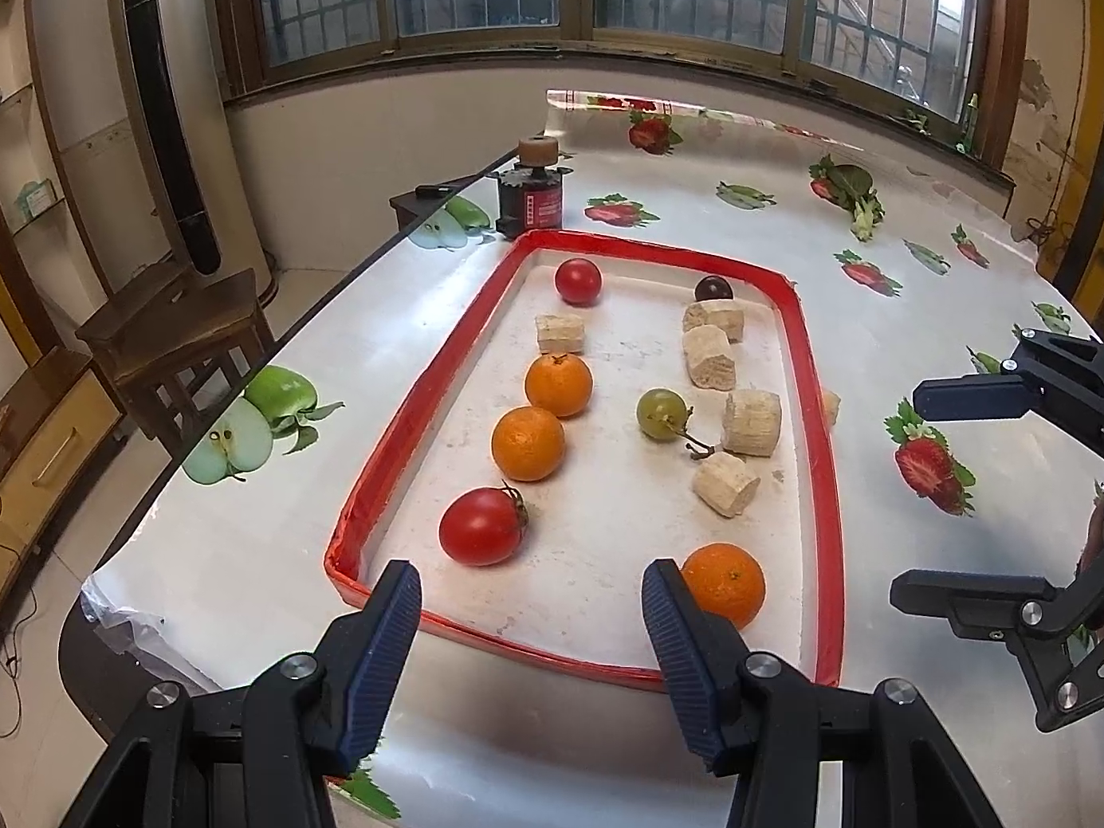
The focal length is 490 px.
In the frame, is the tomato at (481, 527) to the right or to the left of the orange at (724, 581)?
left
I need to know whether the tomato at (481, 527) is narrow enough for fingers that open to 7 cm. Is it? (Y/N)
Y
